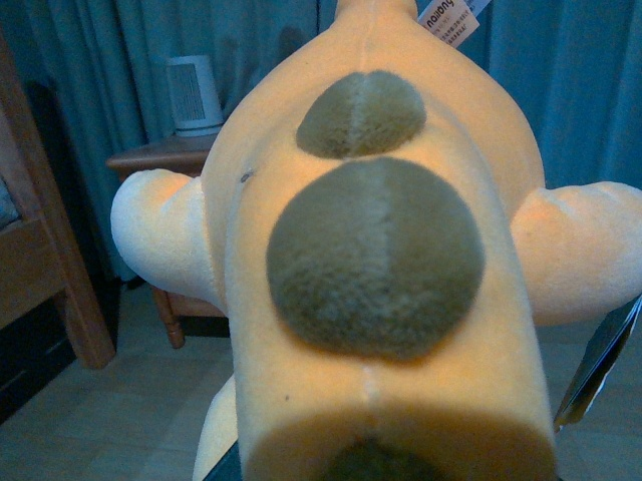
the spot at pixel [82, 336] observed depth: 0.955 m
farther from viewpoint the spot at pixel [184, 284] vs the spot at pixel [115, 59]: the spot at pixel [115, 59]
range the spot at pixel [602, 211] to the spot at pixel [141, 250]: 0.127 m
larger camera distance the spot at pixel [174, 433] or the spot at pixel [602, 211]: the spot at pixel [174, 433]
